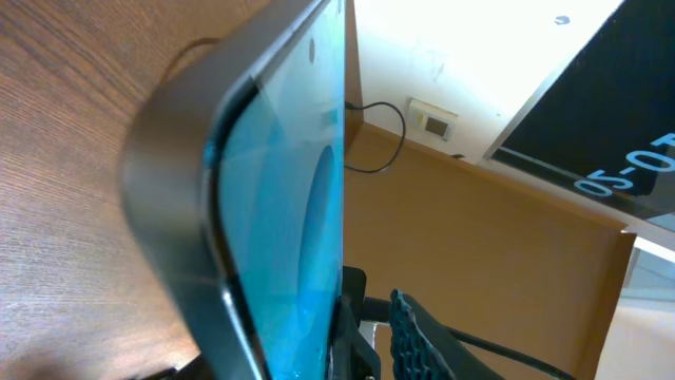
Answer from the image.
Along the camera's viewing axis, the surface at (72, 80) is 25.0 centimeters out.
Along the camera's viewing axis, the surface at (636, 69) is 53.8 centimeters out.
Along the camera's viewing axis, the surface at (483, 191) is 100.5 centimeters out.
